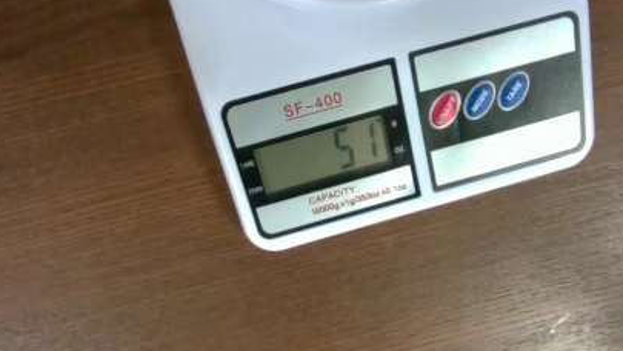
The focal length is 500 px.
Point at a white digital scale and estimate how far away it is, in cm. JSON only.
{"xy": [393, 77], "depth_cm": 19.0}
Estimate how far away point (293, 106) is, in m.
0.19
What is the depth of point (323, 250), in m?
0.22
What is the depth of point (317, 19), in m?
0.18
